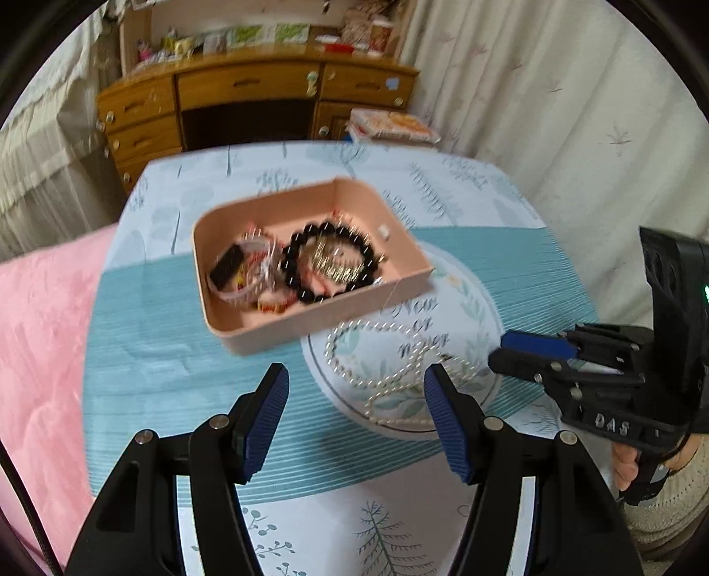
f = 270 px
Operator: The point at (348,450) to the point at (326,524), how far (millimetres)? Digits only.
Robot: 61
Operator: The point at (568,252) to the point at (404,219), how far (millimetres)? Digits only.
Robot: 383
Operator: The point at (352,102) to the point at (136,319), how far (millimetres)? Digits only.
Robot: 952
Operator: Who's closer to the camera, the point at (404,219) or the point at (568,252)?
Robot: point at (404,219)
